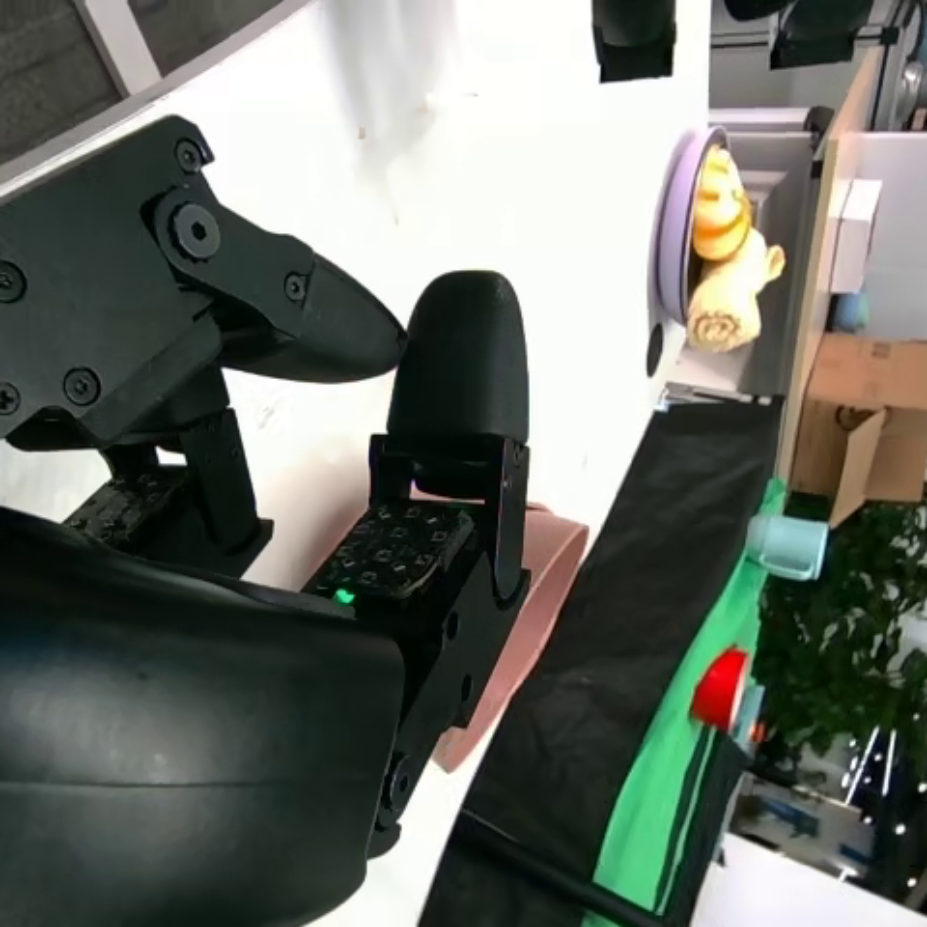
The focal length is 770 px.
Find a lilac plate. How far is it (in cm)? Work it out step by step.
Position in the image: (678, 269)
Edges: (666, 314), (704, 130)
Size in pixels = sqrt((704 - 666)^2 + (314 - 130)^2) = 188 px
Physical size: about 16.5 cm
Distance from the camera = focal length * physical size / size in pixels = 770 * 16.5 / 188 = 67.6 cm
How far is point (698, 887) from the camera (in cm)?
125.1
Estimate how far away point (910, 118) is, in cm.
202.3
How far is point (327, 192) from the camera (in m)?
0.31
